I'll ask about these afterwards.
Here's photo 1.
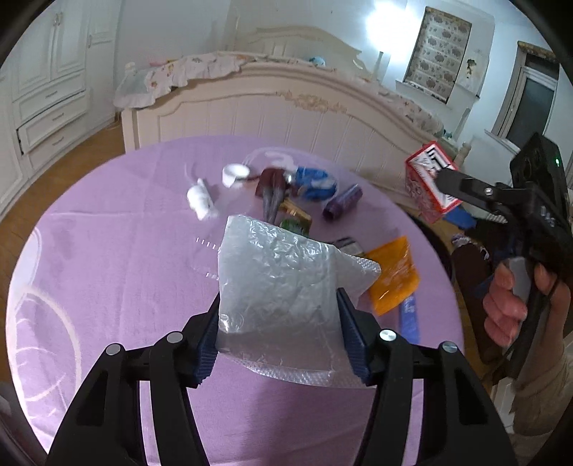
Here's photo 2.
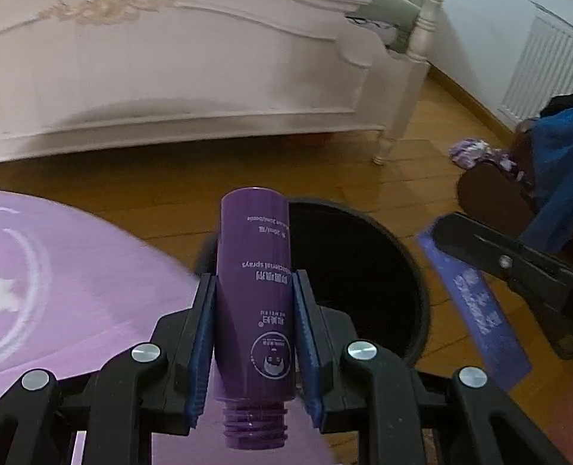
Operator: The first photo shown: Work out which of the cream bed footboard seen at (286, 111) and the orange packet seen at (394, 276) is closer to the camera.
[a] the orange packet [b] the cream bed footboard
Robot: a
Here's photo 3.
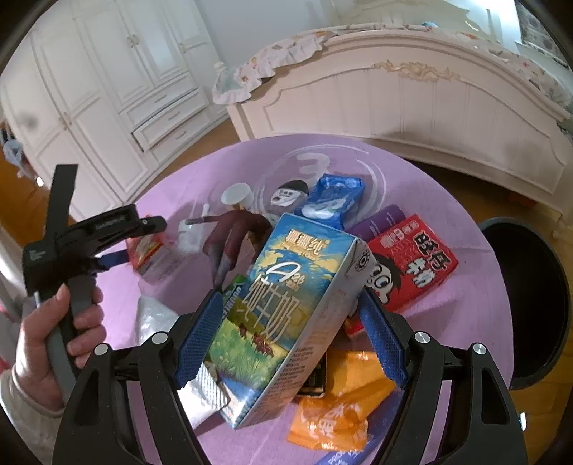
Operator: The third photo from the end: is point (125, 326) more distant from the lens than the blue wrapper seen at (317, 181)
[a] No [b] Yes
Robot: a
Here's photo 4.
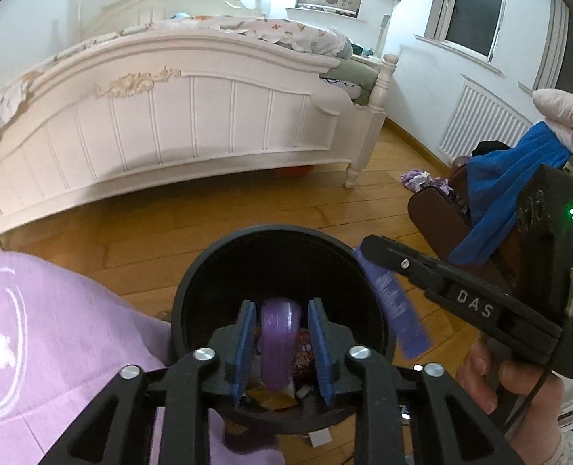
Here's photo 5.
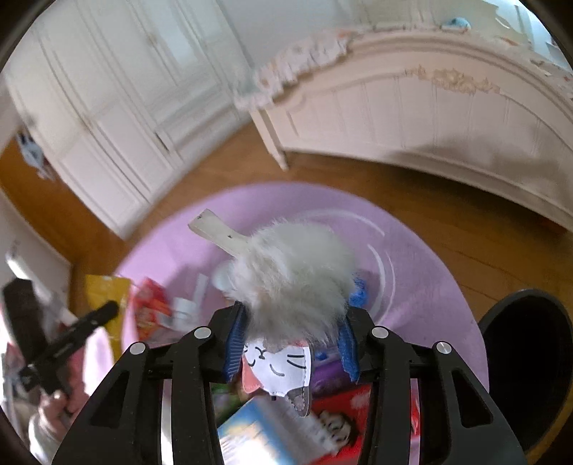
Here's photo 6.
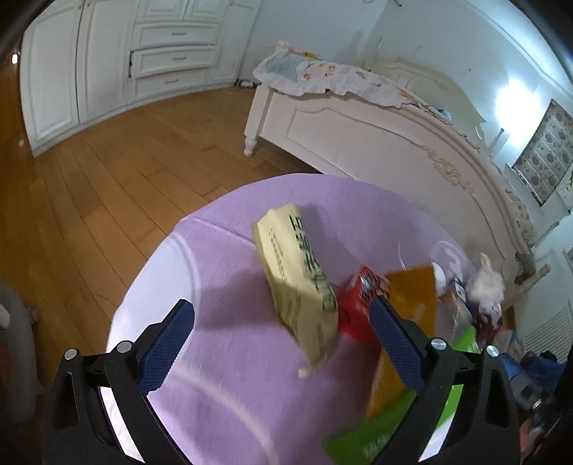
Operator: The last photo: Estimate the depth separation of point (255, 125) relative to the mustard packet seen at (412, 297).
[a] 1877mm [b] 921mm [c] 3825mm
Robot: b
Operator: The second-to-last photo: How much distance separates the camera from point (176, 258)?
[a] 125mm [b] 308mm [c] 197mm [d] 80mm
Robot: b
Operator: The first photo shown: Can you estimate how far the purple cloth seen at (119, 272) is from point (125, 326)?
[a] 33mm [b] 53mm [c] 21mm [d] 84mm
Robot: b
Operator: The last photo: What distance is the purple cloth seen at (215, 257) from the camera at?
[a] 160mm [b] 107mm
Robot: a
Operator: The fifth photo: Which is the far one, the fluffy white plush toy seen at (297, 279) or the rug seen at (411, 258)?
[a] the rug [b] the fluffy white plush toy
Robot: a
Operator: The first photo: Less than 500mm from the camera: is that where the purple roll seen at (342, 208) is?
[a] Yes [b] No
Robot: a
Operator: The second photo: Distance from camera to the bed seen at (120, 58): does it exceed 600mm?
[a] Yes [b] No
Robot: a
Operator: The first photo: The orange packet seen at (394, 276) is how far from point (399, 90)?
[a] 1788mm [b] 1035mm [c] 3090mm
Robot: c
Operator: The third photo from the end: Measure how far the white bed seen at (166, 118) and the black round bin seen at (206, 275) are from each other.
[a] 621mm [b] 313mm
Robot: a
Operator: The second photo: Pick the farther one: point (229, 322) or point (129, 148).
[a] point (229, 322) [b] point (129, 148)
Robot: b
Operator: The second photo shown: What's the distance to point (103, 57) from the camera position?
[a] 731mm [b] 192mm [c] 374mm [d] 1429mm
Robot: a
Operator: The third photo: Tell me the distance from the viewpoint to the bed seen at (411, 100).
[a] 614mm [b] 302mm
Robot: a
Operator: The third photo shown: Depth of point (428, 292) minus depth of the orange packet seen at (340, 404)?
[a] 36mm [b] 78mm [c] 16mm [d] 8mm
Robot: a
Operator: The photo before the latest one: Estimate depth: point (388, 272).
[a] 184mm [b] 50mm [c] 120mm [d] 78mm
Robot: a
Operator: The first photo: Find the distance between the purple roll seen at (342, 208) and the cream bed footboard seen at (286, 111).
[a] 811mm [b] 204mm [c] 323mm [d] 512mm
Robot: a
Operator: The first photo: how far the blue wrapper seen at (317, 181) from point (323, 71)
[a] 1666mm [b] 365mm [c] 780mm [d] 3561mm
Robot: c
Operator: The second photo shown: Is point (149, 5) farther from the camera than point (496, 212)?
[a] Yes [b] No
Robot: b
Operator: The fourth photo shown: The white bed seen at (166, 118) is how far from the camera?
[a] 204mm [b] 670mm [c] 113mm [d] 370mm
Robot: b
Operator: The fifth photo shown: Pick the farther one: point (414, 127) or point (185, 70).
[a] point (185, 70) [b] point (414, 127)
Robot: a
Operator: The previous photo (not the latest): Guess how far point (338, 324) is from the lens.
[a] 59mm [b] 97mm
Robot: b
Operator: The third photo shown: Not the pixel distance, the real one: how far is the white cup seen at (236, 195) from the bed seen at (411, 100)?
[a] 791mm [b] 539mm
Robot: a
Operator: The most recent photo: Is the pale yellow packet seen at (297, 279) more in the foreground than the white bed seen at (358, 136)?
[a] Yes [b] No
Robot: a
